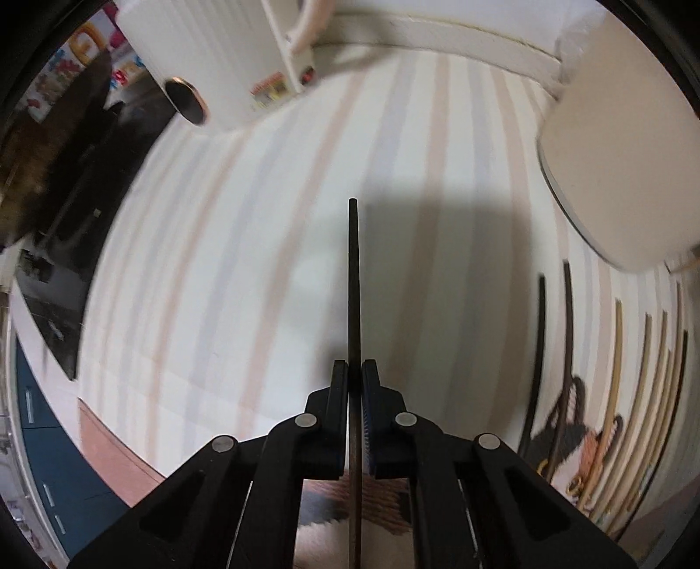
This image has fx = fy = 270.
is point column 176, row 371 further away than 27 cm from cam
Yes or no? No.
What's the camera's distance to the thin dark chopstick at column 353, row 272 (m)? 0.138 m.
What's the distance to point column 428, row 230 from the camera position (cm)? 15.6 cm.
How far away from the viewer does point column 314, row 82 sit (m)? 0.202 m.
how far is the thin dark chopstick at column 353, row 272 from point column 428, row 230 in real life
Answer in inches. 2.2 in.
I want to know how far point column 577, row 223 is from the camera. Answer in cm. 12.9 cm.
